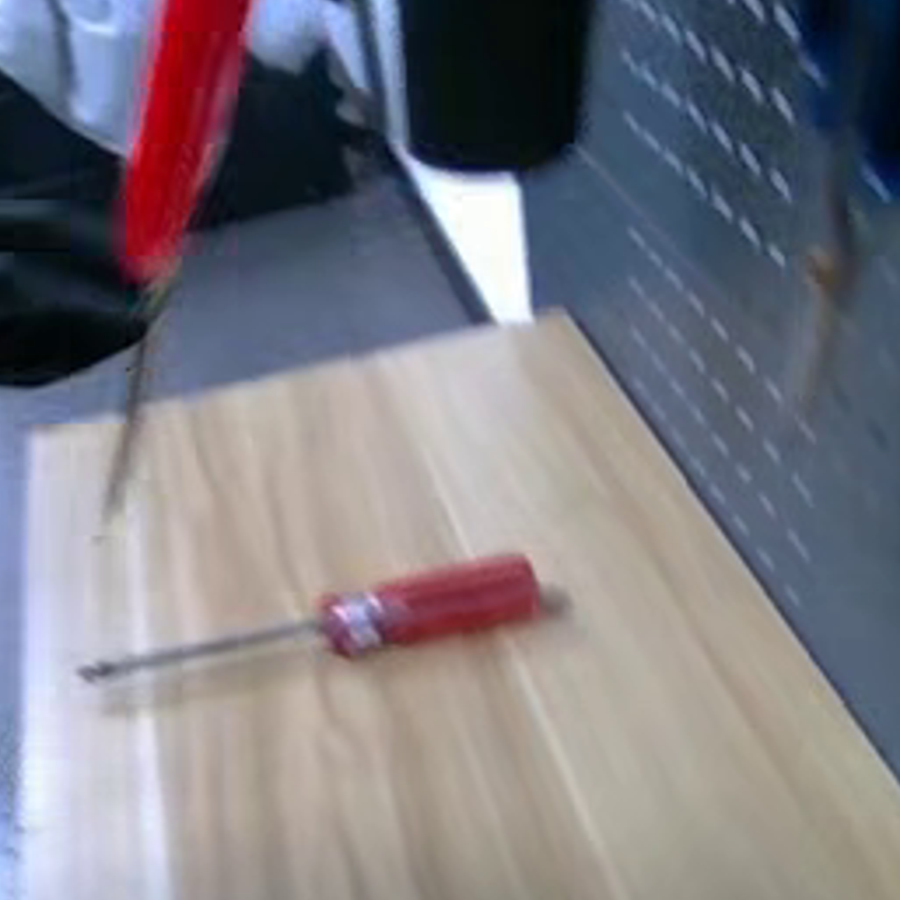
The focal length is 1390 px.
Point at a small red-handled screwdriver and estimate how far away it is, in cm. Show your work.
Position in the image: (495, 593)
Edge pixels: (90, 679), (539, 583)
Size in the image = sqrt((539 - 90)^2 + (679 - 583)^2) = 459 px
True size: about 17.7 cm
Distance from the camera = focal length * true size / size in the image = 1390 * 17.7 / 459 = 53.6 cm
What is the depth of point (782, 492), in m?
0.482
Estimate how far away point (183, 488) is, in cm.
64.1
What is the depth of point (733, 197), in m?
0.455
